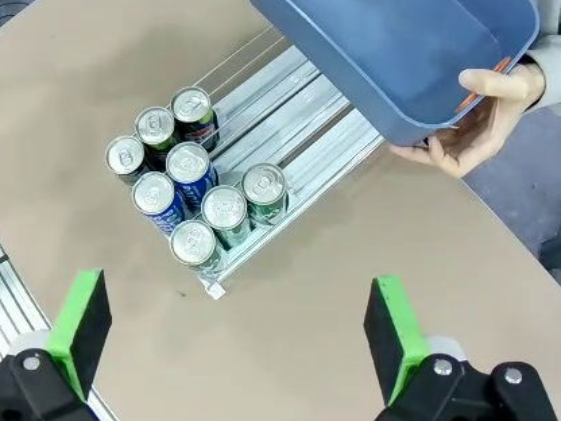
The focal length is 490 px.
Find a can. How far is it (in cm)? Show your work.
Location: (157, 199)
Edges: (145, 215), (174, 186)
Span in pixels = sqrt((174 - 145)^2 + (215 - 186)^2) = 41 px
Physical span: about 4.7 cm
Distance = focal length * physical span / span in pixels = 490 * 4.7 / 41 = 56.2 cm
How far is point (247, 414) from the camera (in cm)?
58.1
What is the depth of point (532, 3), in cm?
40.5
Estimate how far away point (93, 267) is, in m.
0.679
